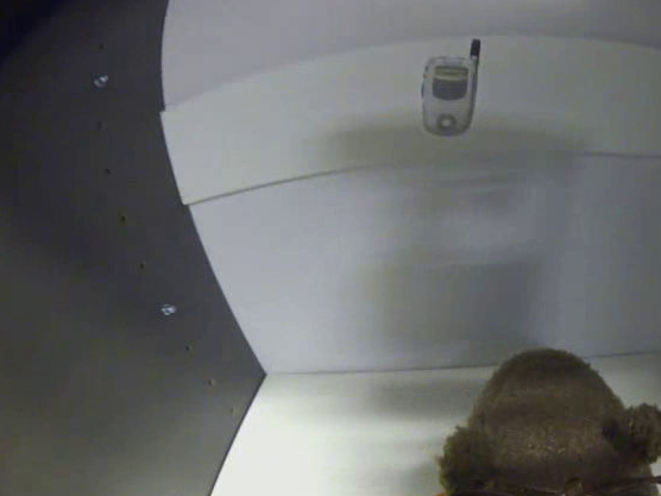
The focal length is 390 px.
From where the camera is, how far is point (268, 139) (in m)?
0.204

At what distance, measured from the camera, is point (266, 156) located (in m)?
0.208

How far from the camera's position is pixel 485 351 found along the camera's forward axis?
0.223m

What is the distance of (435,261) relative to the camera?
20.7 cm

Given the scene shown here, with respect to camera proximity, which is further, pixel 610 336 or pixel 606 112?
pixel 610 336

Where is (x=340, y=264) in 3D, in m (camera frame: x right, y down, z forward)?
(0.006, 0.011, 0.225)

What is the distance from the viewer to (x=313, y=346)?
0.848 feet

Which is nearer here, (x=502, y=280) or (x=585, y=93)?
(x=585, y=93)

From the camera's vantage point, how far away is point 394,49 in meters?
0.167

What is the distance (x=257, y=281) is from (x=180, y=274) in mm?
51

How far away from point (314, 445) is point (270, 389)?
0.236 feet

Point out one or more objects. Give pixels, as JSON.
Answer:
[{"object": "shoe cabinet", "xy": [64, 360]}, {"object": "fuzzy brown slipper", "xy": [559, 454]}]

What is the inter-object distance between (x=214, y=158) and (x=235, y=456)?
0.198 m

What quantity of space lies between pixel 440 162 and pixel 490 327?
0.117 metres

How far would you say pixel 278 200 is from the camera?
21.8 centimetres

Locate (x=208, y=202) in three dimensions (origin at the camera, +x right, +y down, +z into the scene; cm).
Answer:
(-7.6, -3.4, 23.1)

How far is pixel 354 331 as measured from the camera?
0.243 metres

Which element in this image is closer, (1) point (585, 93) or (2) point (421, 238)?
(1) point (585, 93)
